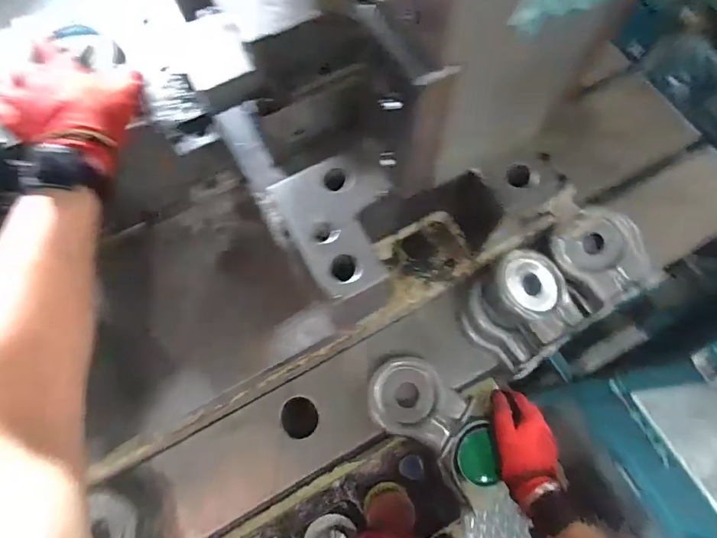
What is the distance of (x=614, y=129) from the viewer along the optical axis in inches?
32.28

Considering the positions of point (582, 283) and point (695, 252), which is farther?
point (695, 252)

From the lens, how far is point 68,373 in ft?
0.872

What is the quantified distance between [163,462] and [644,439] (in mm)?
810

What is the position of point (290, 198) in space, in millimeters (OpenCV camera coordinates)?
(-62, -65, 406)

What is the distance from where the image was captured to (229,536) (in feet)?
1.749

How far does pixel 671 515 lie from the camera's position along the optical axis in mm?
819

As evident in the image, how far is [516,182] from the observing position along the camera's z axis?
1.373 ft

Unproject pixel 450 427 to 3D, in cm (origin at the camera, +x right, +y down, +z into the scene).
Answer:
(11.1, 19.1, 53.2)

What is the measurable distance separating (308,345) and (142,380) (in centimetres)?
18.5

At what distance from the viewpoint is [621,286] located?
1.788 ft

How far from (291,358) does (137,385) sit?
171 millimetres

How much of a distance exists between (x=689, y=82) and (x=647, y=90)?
0.932 metres

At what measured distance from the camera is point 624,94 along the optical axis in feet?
2.548

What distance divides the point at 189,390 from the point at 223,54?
1.203ft

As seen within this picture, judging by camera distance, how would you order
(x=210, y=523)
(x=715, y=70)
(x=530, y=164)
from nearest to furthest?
(x=530, y=164)
(x=210, y=523)
(x=715, y=70)

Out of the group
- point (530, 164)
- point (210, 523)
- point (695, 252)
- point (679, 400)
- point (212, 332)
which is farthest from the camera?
point (679, 400)

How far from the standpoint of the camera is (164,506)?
52.8 cm

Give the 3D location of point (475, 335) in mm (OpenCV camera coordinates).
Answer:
(155, 89, 584)

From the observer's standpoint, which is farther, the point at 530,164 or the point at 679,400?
the point at 679,400

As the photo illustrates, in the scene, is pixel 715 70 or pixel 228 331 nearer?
pixel 228 331

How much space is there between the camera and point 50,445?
235 millimetres

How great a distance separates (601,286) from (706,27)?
1.298m
